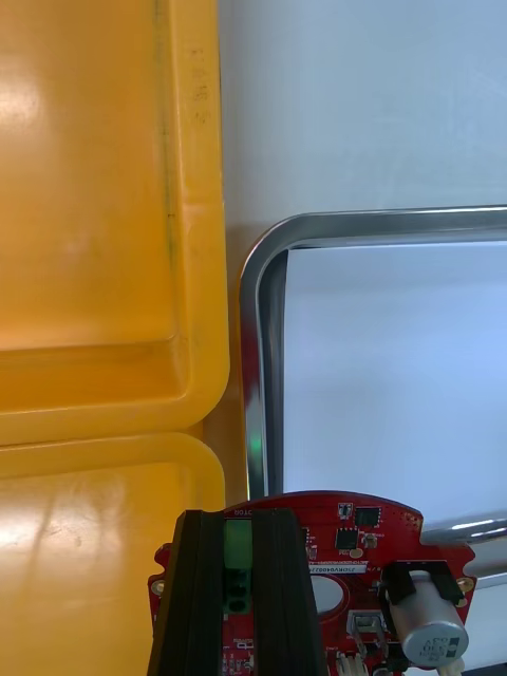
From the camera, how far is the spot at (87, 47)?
Approximately 0.189m.
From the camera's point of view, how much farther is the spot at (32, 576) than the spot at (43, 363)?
Approximately 0.046m.
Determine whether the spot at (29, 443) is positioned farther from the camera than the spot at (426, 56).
No.
